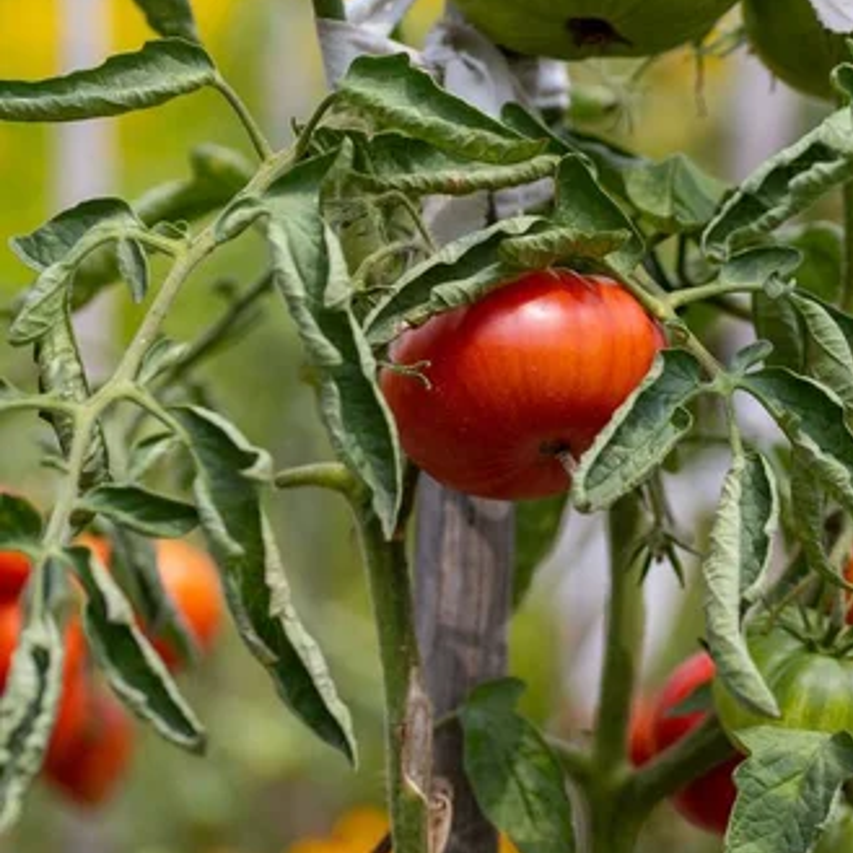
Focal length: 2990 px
**Question:** Let me check the distance from the green stem @ 413,833 to the tomato leaf @ 260,574. [millimeters] Just the number.
**Answer:** 153

**Question:** I'd like the distance from the camera to the green stem @ 413,833. [millimeters] Just the number.
**Answer:** 860

**Question:** Give the depth of the tomato leaf @ 260,574 relative to the camera. [millimeters] Just the number.
**Answer:** 736

**Question:** Report the depth value at the surface at 558,9. [millimeters] Just the number.
**Answer:** 906

**Question:** Give the depth of the ripe red tomato @ 519,382 relative to the camera. [millimeters] Just the number.
**Answer:** 818

**Question:** For the log: distance between the ripe red tomato @ 519,382 and the surface at 558,9 in millimeters? Just the number.
**Answer:** 143

**Question:** How big is the depth gap between the surface at 641,784 and the surface at 784,805 in millimeters? Just the number.
**Answer:** 174

**Question:** From the surface at 641,784, how far is the surface at 786,620 in millimeters? Just the number.
**Answer:** 101

